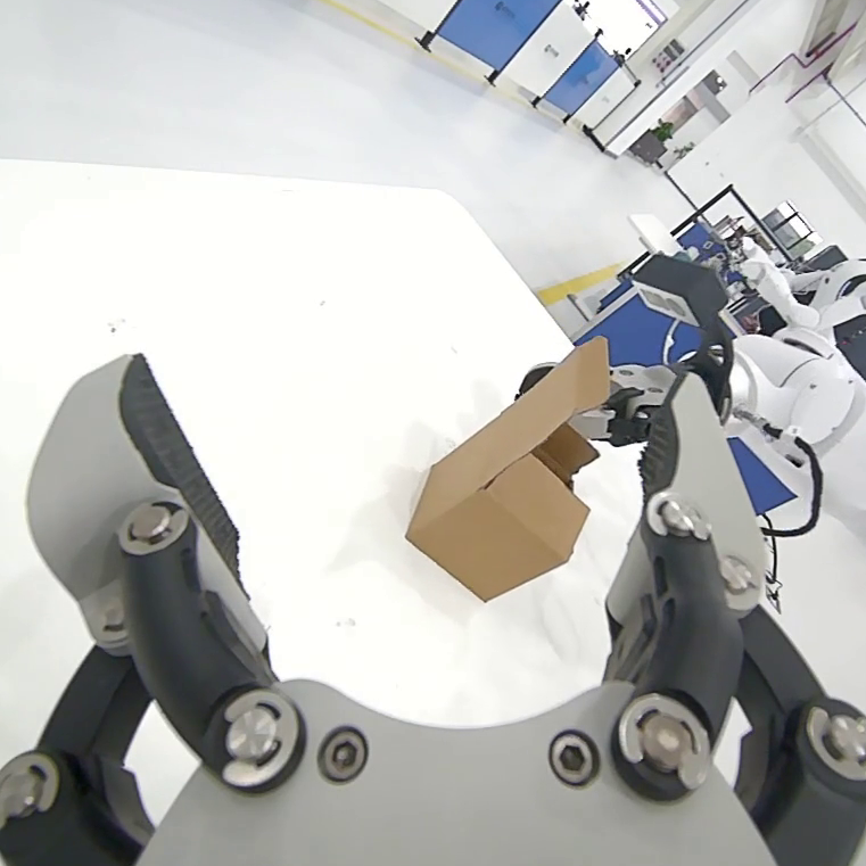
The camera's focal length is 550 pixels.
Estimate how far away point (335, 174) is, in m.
2.13
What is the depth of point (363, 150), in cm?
243.6
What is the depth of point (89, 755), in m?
0.07
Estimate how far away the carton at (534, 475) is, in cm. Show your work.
Actual size: about 9.7 cm
Endpoints: (490, 421), (581, 532)
Size in the image = sqrt((581 - 490)^2 + (532 - 421)^2) = 144 px
Depth = focal length * actual size / size in the image = 550 * 9.7 / 144 = 37.0 cm
